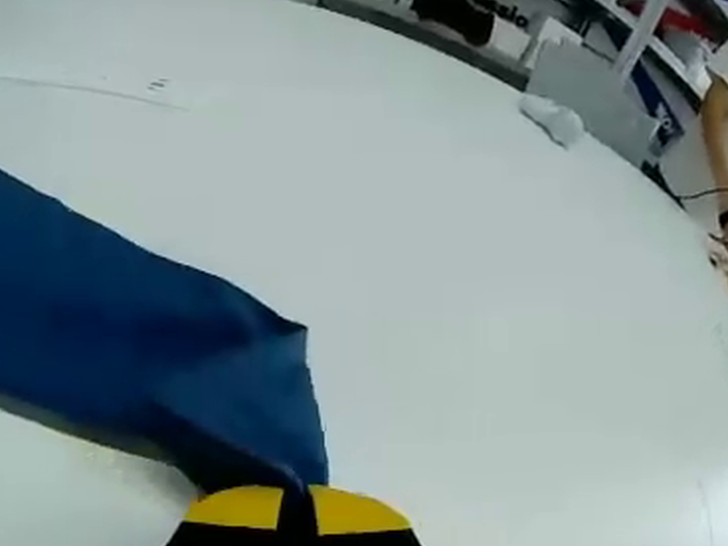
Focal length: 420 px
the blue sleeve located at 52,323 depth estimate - 12.5 centimetres
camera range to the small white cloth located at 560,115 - 61.6 centimetres
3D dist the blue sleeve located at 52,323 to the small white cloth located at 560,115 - 72.9 centimetres
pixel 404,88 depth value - 48.0 centimetres
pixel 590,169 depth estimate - 61.3 centimetres
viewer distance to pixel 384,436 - 15.7 centimetres
